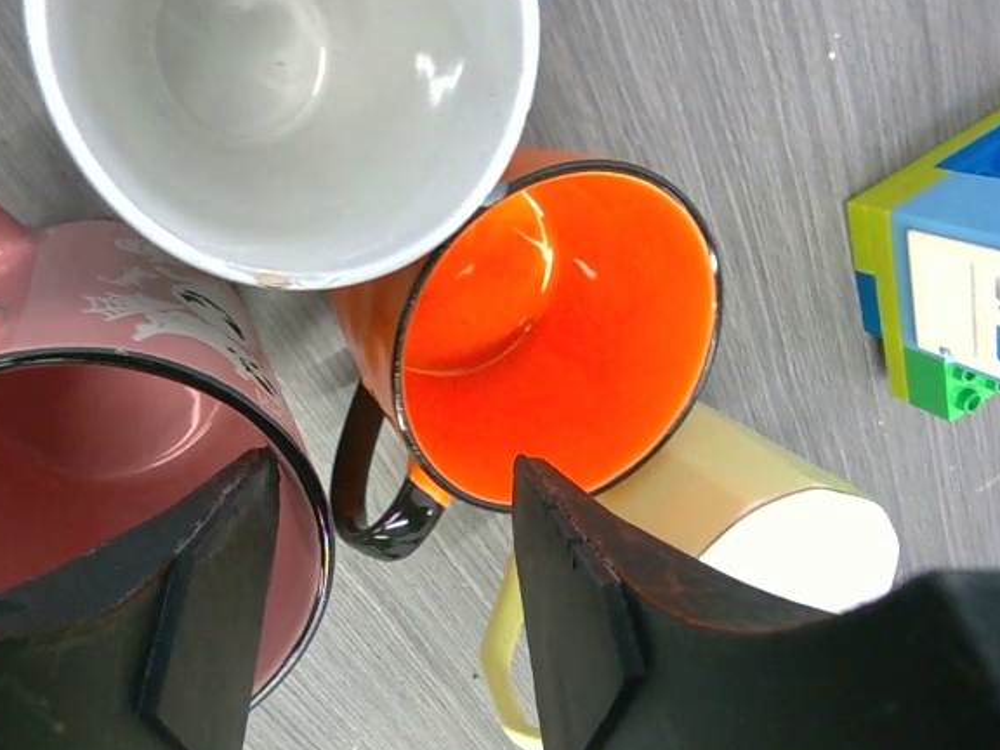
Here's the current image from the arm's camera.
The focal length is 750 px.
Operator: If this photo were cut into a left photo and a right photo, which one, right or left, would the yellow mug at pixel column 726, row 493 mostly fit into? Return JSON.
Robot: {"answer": "right"}
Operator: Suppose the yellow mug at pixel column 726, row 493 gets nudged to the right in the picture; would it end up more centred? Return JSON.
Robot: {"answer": "no"}
